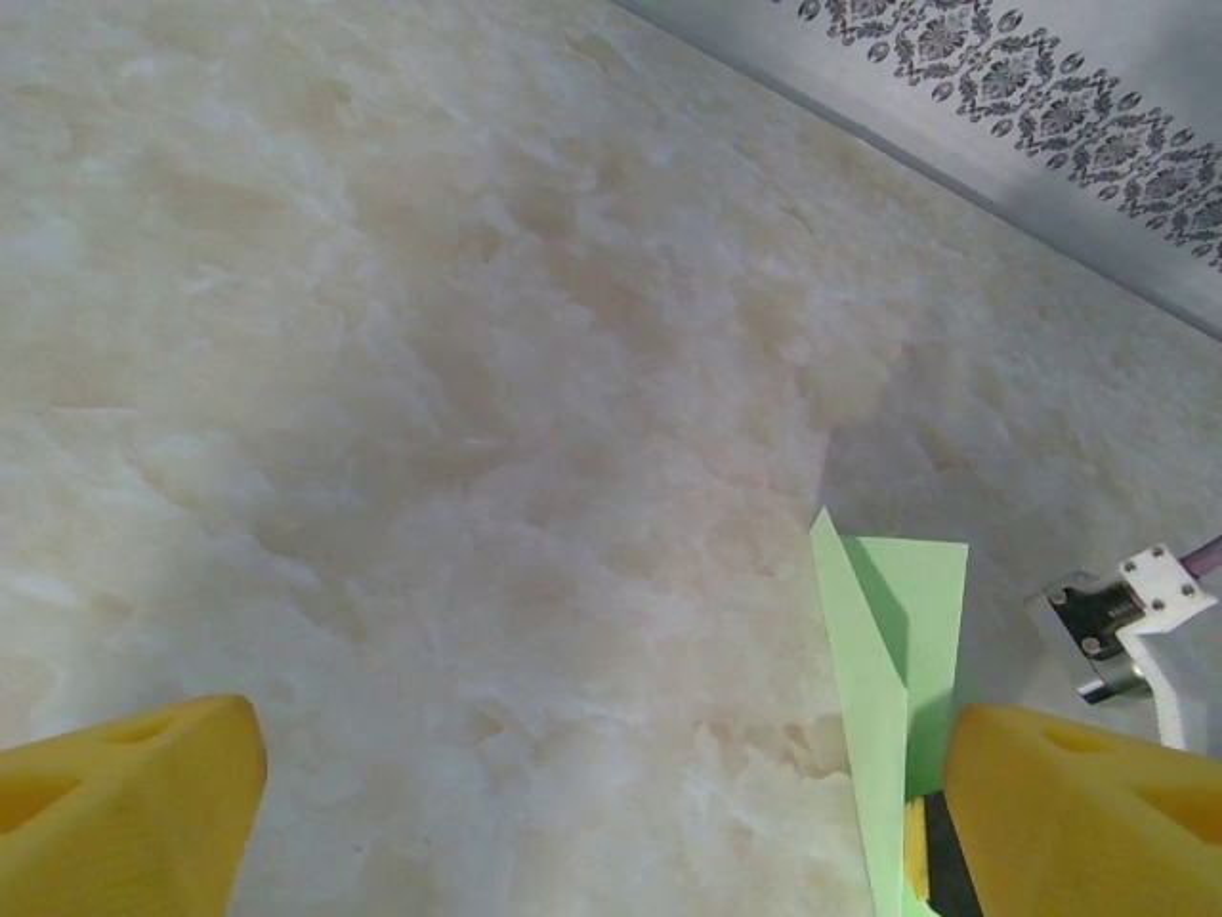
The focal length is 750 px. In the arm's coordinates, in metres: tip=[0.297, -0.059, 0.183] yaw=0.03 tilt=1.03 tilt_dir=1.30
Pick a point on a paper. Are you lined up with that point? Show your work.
Paper: pixel (892, 593)
Where the gripper would land if lowered vertically: (347, 817)
Error right in the image ≈ 0.204 m
Error up in the image ≈ 0.093 m
Image right, in the arm's axes = (cos(yaw), sin(yaw)) = (cos(0.03), sin(0.03)) = (1.000, 0.030)
Image up, in the arm's axes = (-sin(yaw), cos(yaw)) = (-0.030, 1.000)
Move = error right × image right + error up × image up = 0.204 × (1.000, 0.030) + 0.093 × (-0.030, 1.000) = (0.201, 0.099) m
New position = tip + move = (0.297, -0.059) + (0.201, 0.099) = (0.498, 0.040) m
Distance to move = √(0.201² + 0.099²) = 0.224 m
Lined up (within 0.02 m)? 0.224 ≥ 0.02, so no
